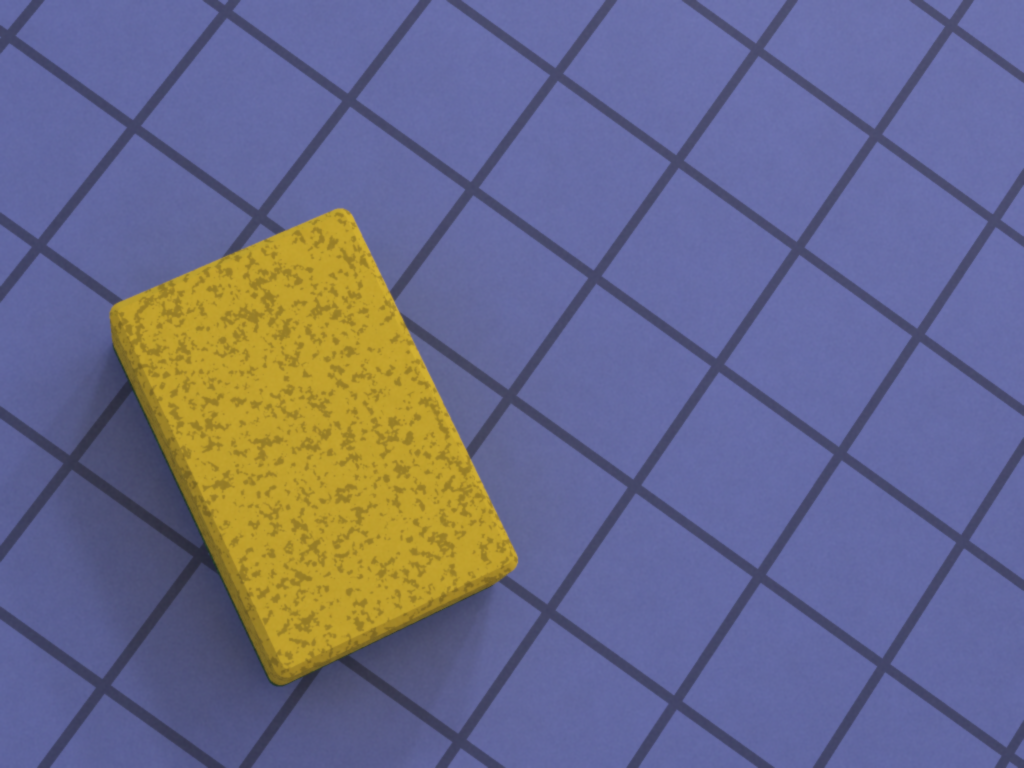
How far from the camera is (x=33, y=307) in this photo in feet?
1.91

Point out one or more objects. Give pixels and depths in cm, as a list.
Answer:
- sponge (310,445): 54.7 cm

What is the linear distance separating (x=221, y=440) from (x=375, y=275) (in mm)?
57

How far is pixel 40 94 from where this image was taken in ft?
1.95

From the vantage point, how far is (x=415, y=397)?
554mm

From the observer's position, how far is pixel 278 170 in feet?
1.97

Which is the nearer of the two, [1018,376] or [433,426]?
[433,426]

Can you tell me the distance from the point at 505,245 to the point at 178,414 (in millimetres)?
110

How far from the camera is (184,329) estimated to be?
548 millimetres

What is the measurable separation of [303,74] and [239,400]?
0.349ft

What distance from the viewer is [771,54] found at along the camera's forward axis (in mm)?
627

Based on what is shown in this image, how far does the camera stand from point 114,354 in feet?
1.91

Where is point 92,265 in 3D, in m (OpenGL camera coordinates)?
(-0.110, 0.031, -0.586)

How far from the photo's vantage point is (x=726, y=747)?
0.59 meters

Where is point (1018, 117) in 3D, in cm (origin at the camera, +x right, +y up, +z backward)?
(14.4, 7.6, -63.5)

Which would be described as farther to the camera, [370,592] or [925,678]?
[925,678]

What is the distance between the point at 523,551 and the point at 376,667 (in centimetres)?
4.9
